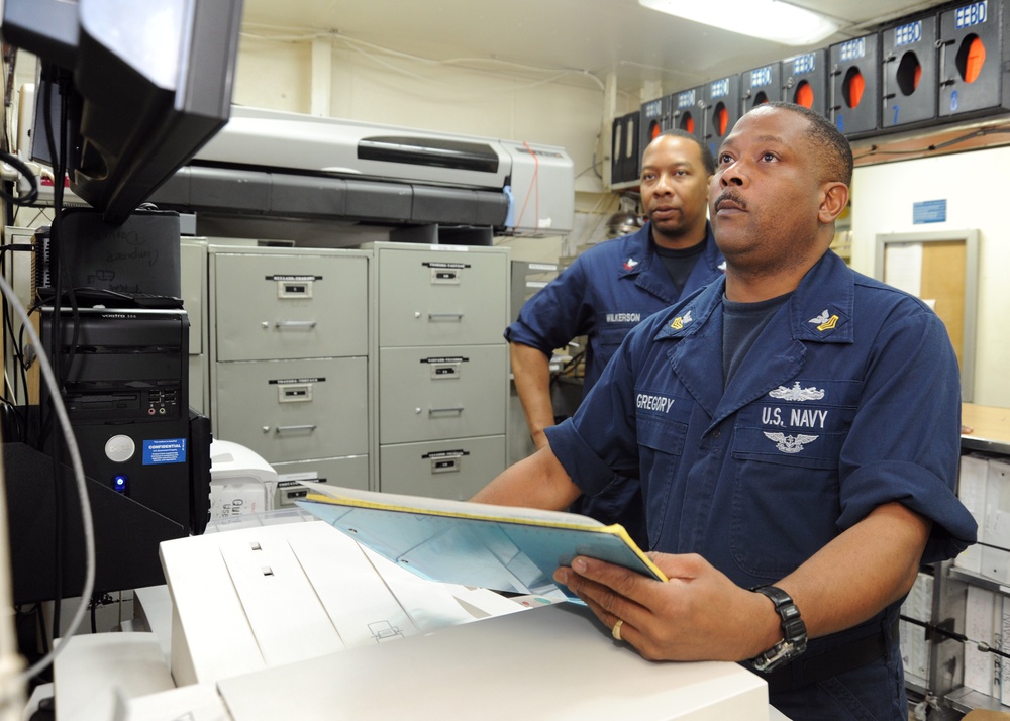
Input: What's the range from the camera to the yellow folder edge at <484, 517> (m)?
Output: 1.110 m
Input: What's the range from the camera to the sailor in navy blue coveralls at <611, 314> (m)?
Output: 2.495 m
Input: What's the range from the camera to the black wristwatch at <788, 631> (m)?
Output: 1.252 m
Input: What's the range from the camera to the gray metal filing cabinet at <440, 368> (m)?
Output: 3.333 m
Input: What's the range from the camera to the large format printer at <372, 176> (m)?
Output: 3.231 m
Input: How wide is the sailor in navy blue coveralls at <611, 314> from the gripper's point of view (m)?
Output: 0.409 m
